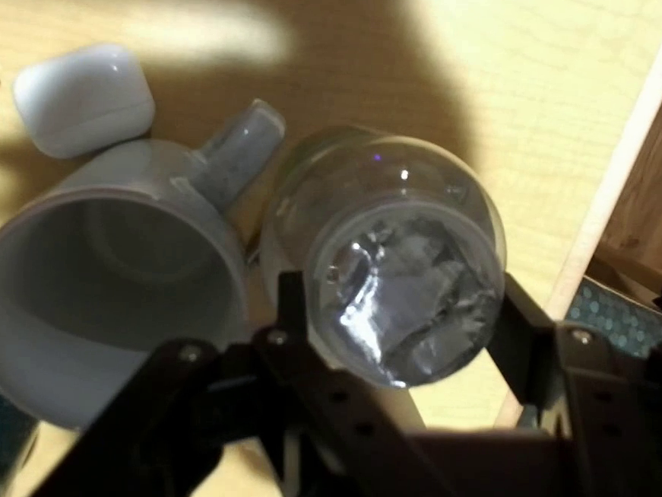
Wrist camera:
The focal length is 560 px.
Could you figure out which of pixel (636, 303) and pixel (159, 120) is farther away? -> Pixel (636, 303).
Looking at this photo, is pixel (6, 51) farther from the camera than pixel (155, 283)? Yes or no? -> No.
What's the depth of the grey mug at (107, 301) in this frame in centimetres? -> Around 25.2 centimetres.
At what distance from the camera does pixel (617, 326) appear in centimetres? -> Around 76.8 centimetres.
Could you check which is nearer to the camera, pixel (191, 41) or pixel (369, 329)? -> Pixel (369, 329).
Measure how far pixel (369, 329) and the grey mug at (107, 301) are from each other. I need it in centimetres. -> Around 14.9 centimetres.
